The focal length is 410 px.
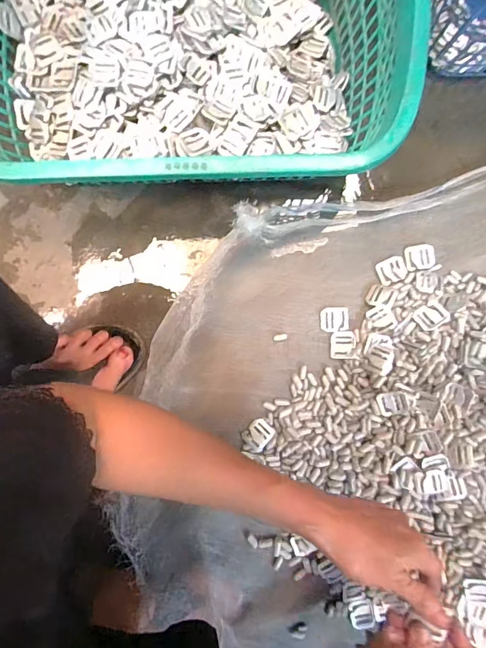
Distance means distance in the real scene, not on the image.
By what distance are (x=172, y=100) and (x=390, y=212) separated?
0.283 m

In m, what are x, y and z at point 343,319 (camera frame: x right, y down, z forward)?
(0.128, -0.006, 0.522)

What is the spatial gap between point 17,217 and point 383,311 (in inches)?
18.76

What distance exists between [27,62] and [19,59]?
1.1cm

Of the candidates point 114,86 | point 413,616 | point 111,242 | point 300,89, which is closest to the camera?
point 413,616

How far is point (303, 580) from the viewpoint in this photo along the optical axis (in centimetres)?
52.6

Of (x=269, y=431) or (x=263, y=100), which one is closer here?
(x=263, y=100)

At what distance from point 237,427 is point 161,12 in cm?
48.0

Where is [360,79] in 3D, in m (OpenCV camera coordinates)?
(0.135, -0.279, 0.472)

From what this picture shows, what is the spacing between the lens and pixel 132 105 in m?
0.441

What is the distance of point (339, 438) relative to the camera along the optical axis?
0.511 m

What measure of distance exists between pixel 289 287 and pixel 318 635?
45.0 cm

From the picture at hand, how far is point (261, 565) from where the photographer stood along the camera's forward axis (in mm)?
517

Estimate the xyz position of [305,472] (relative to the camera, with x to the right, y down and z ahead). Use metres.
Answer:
(0.079, 0.186, 0.517)

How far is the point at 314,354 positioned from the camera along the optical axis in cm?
52.5

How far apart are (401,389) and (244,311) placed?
213mm

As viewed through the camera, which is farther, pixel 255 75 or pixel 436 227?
pixel 436 227

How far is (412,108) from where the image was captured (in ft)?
1.209

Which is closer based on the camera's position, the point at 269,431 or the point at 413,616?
the point at 413,616

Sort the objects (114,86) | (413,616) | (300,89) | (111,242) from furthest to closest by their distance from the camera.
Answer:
(111,242)
(300,89)
(114,86)
(413,616)

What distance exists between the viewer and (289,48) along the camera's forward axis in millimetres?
510

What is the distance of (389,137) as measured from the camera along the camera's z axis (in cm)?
37.2

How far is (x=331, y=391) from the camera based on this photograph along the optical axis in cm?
51.8
